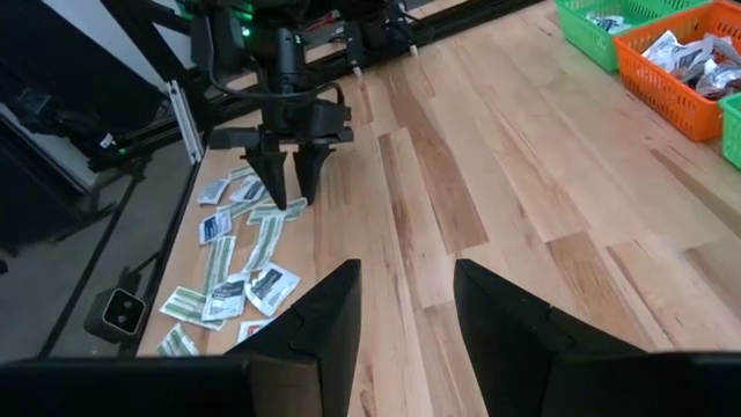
[INFO] the orange basket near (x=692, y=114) left/right of gripper: right
[INFO] the green-and-white strip near (x=186, y=301) from gripper fingertips: 40.7 centimeters
[INFO] forward TCP travel left to the orange basket: 25.5 centimeters
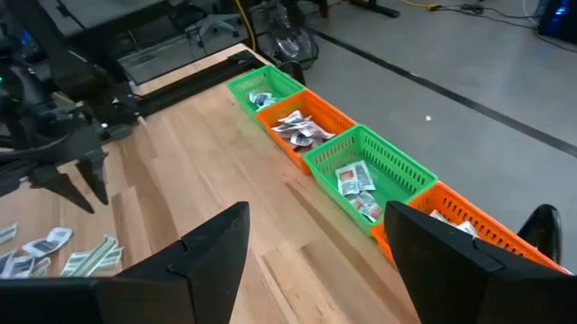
[INFO] the green basket near (x=403, y=178) left/right of gripper: right
[INFO] the white packet near (x=363, y=175) from gripper fingertips: 35.0 centimeters
[INFO] forward TCP travel left to the green basket near (x=403, y=178): 28.2 centimeters
